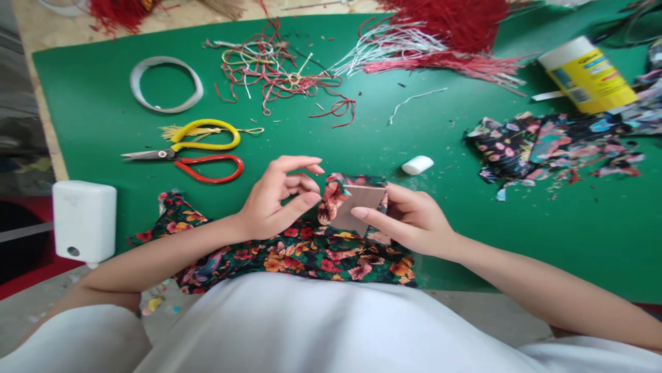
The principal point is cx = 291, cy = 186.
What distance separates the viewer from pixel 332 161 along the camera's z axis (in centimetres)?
20.3

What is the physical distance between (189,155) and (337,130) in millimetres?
194

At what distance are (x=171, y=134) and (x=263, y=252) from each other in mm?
242

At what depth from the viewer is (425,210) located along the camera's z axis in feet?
0.47

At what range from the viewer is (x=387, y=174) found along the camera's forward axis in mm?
200

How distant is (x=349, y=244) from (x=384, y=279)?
0.269 feet

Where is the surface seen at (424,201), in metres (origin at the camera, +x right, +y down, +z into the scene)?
(0.117, 0.017, 0.145)

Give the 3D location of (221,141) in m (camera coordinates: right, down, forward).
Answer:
(-0.088, -0.074, 0.210)

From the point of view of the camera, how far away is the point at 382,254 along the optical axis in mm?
216

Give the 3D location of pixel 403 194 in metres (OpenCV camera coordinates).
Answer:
(0.101, 0.010, 0.148)

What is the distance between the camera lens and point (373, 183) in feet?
0.48

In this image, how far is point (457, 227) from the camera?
206 mm

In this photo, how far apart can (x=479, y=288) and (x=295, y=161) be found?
1.130 feet

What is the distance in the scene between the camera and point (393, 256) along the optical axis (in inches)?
8.57

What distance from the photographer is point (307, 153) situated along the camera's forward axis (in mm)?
205

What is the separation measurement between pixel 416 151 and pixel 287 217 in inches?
7.07

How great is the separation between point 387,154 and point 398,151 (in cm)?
1.4

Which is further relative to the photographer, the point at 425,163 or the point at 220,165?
the point at 220,165

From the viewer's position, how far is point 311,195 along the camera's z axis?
0.14m
